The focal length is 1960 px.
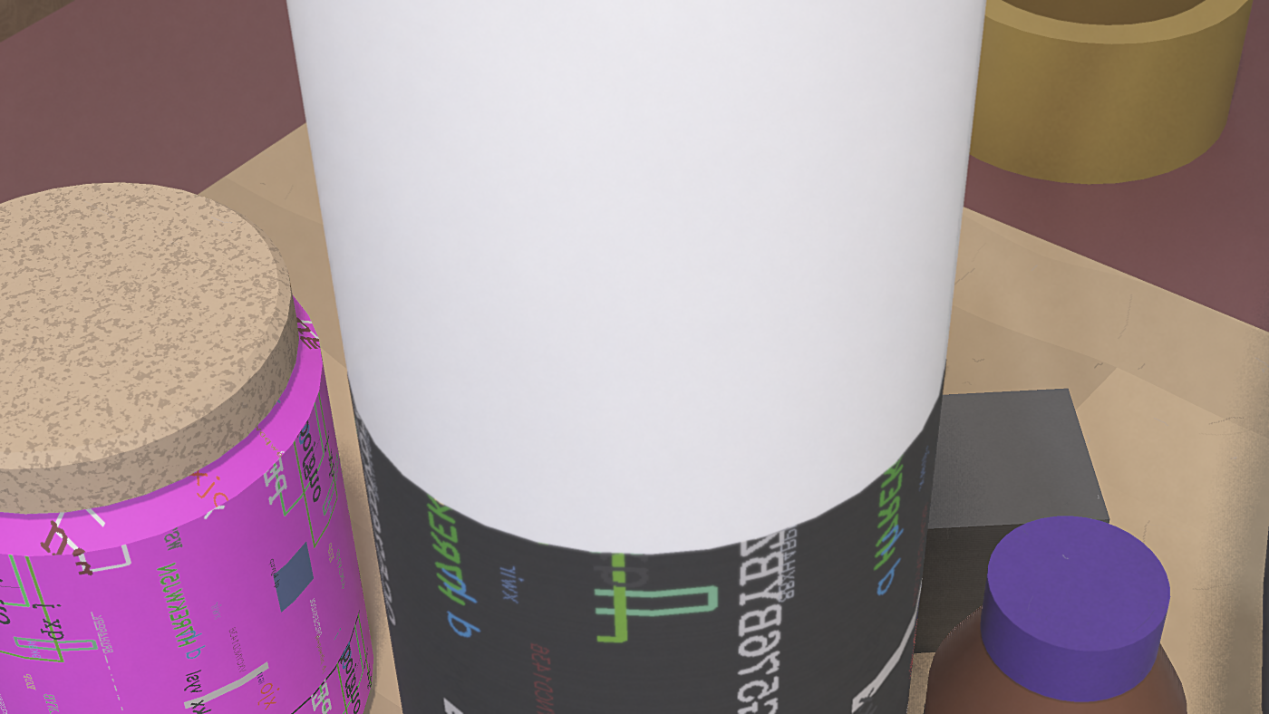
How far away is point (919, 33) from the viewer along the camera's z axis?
8.64 inches

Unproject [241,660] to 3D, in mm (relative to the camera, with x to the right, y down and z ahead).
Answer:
(-75, 58, 375)

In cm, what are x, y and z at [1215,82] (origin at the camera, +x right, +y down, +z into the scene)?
(16.7, -7.9, 56.2)

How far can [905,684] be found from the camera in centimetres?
31.9

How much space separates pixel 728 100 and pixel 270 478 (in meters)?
0.173

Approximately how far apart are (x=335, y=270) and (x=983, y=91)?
34.3 cm

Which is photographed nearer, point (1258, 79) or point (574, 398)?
point (574, 398)

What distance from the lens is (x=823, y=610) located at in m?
0.275

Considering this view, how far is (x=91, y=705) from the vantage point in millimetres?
369

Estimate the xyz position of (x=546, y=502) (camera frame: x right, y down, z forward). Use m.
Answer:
(-0.011, 0.019, 0.253)

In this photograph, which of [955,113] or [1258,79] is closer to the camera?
[955,113]

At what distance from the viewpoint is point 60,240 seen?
1.230 ft

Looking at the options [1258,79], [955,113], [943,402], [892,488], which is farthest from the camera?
[1258,79]

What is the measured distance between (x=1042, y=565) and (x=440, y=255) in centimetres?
14.2

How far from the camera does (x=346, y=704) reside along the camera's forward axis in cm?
41.4

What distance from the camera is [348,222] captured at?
0.244 meters

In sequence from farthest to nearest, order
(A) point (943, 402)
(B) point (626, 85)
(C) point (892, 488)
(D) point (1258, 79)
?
(D) point (1258, 79) → (A) point (943, 402) → (C) point (892, 488) → (B) point (626, 85)

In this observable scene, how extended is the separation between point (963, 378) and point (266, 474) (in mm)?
217

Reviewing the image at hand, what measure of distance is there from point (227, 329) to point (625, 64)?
168 millimetres

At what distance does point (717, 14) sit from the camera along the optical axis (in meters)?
0.204

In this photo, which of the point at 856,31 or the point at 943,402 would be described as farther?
the point at 943,402

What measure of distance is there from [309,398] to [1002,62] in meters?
0.266

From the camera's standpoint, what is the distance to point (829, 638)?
0.921 ft
